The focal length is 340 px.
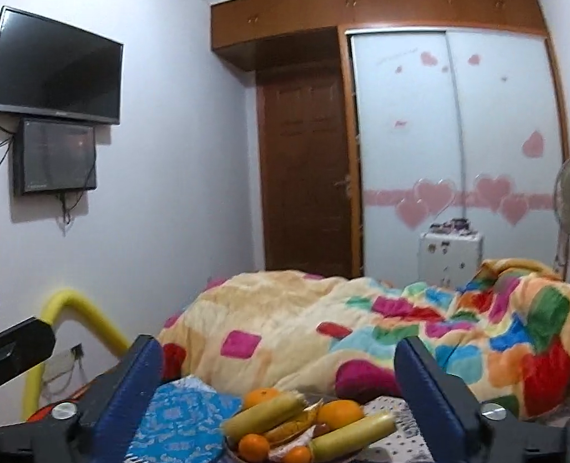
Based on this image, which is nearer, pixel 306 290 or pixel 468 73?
pixel 306 290

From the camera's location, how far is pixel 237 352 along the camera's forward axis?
0.768 meters

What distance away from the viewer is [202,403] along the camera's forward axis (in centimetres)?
49.2

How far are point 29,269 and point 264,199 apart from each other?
7.308 ft

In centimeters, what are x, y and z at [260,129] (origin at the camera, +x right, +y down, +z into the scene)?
(-22.3, -92.7, 302.5)

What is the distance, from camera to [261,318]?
0.897 meters

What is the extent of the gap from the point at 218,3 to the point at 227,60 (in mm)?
524

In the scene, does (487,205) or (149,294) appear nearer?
(149,294)

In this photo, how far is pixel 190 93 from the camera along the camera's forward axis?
2.170 meters

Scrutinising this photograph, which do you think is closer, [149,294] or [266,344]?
[266,344]

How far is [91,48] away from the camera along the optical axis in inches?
47.87

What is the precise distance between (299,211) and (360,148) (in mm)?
962

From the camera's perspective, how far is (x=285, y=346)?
0.761 metres

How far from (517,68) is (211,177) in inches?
92.02

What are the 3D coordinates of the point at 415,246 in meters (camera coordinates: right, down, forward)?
(0.850, 0.091, 2.127)

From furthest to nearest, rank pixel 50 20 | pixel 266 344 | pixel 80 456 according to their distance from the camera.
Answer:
pixel 50 20, pixel 266 344, pixel 80 456

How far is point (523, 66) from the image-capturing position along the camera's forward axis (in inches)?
67.00

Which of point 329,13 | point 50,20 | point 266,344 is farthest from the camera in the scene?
point 329,13

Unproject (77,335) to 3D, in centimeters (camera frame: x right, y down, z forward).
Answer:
(-92.0, 44.9, 127.0)

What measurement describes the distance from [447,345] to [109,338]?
144.0 cm

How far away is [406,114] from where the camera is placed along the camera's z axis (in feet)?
6.760

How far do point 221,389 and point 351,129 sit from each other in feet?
6.161

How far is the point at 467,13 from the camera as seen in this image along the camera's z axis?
68.80 inches
